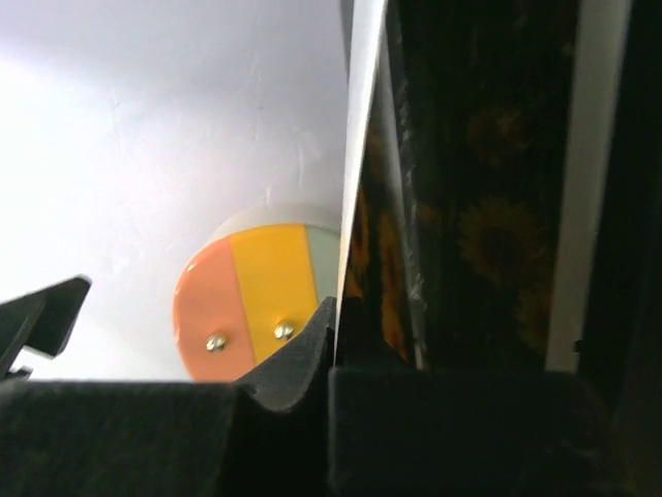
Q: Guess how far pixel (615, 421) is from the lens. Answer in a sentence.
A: The camera is 12.1 centimeters from pixel (615, 421).
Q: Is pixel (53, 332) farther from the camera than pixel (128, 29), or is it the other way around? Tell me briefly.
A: Farther: pixel (128, 29)
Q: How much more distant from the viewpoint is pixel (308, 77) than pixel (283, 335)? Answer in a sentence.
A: Pixel (308, 77) sits 15.6 centimeters further back.
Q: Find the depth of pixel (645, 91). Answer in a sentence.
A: It's about 9.3 centimeters away.
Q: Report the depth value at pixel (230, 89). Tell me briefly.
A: Estimated at 64.7 centimeters.
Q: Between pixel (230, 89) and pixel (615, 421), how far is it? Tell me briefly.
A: Close to 63.3 centimeters.
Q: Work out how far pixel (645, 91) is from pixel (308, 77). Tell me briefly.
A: approx 60.5 centimeters
